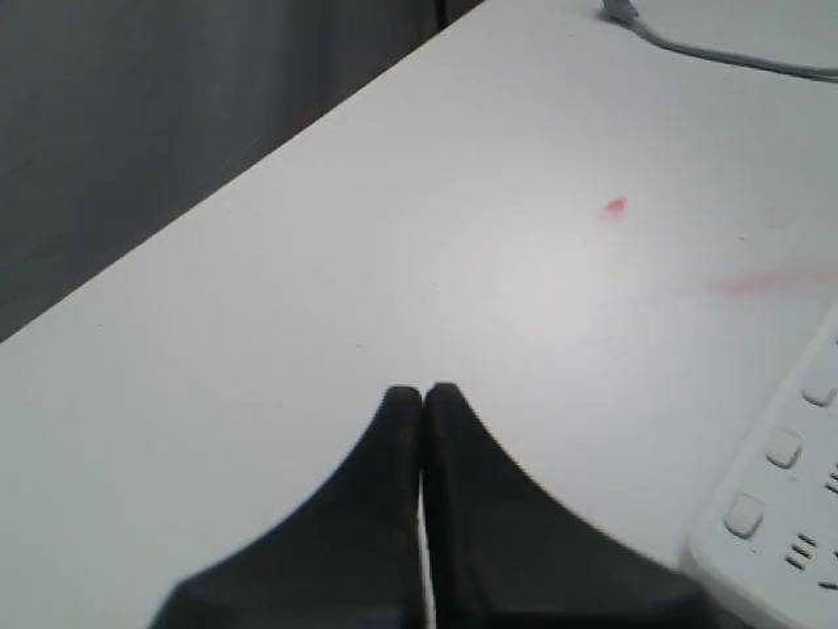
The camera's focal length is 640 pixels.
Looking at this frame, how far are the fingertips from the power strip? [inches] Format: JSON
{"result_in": 9.6}
